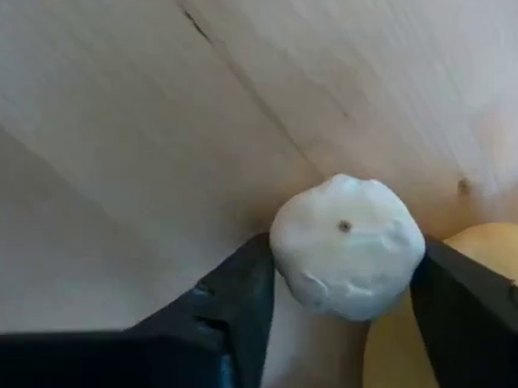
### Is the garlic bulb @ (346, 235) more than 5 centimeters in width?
no

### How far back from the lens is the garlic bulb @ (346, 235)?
89 millimeters

